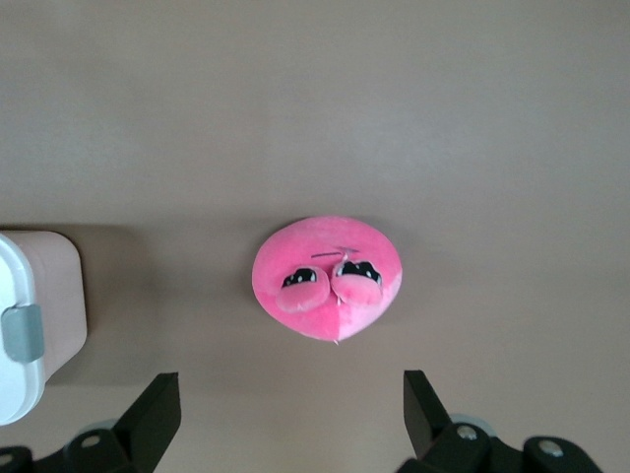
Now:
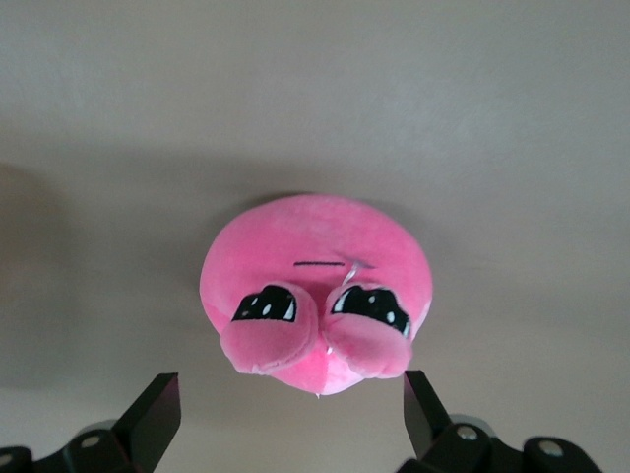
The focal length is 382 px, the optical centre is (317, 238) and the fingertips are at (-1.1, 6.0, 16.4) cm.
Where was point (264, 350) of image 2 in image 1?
[302, 296]
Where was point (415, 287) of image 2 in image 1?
[387, 263]
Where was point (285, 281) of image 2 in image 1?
[308, 265]
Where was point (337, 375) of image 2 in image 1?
[345, 320]
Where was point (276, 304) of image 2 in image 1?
[304, 275]
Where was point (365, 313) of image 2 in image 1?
[354, 273]
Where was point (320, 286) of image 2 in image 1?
[328, 265]
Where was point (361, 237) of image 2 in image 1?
[349, 237]
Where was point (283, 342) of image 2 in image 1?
[311, 291]
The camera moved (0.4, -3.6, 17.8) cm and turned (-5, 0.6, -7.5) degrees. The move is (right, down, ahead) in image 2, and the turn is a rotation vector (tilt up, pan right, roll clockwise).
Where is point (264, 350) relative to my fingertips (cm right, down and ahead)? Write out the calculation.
Same point in image 1: (302, 296)
Lens distortion: small
With the camera's turn undone = (302, 296) rotated by (5, -0.6, 7.5) degrees = (293, 260)
Shift in y = 260 - 350 = -90 px
Pixels from centre = 260 - 238 = 22 px
Depth = (focal length × move down - pixels from centre × move ahead) / shift = (382 × (-3.6) - 22 × 17.8) / (-90) = (-1375.2 - 391.6) / (-90) = -1766.8 / (-90) = 19.6 cm
Right of the camera = (x - centre x) × depth / focal length = (264 - 317) × 19.6 / 382 = -2.7 cm
Down from the camera = (y - centre y) × depth / focal length = (350 - 238) × 19.6 / 382 = 5.7 cm
Offset = (right, down, depth) - fingertips = (-2.7, 5.7, 19.6) - (-1.1, 6.0, 16.4) = (-1.6, -0.3, 3.2) cm
Is that point where the fingertips would close? no
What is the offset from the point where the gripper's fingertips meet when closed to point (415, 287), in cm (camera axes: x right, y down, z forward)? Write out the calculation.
Same point in image 1: (387, 263)
Lens distortion: small
With the camera's turn undone = (387, 263) rotated by (5, -0.6, 7.5) degrees = (381, 238)
Shift in y = 238 - 287 = -49 px
Pixels from centre = 238 - 238 = 0 px
Depth = (focal length × move down - pixels from centre × move ahead) / shift = (382 × (-3.6) - 0 × 17.8) / (-49) = (-1375.2 - 0) / (-49) = -1375.2 / (-49) = 28.1 cm
Right of the camera = (x - centre x) × depth / focal length = (415 - 317) × 28.1 / 382 = 7.2 cm
Down from the camera = (y - centre y) × depth / focal length = (287 - 238) × 28.1 / 382 = 3.6 cm
Offset = (right, down, depth) - fingertips = (7.2, 3.6, 28.1) - (-1.1, 6.0, 16.4) = (8.3, -2.4, 11.7) cm
Is that point where the fingertips would close? no
